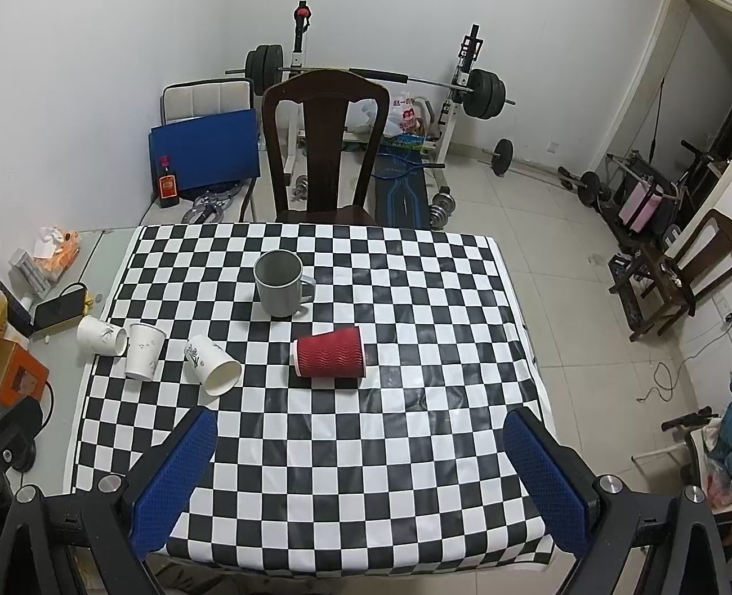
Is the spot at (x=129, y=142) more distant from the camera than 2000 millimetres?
no

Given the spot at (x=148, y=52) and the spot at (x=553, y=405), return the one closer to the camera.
spot at (x=148, y=52)

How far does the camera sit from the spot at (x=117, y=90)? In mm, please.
774

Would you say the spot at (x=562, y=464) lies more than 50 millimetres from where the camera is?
yes

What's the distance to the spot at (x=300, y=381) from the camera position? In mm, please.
569

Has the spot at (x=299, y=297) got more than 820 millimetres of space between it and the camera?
no

